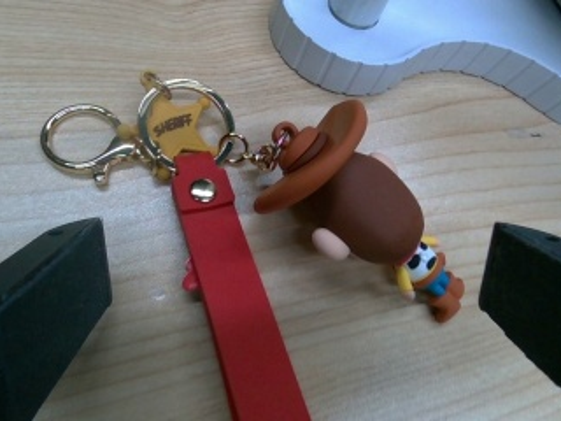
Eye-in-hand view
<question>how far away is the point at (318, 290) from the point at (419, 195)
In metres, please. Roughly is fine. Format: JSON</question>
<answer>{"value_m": 0.05}</answer>
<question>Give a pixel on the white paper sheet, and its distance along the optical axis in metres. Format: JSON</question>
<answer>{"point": null, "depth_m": null}</answer>
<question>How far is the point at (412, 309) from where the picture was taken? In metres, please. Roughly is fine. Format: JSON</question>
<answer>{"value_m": 0.12}</answer>
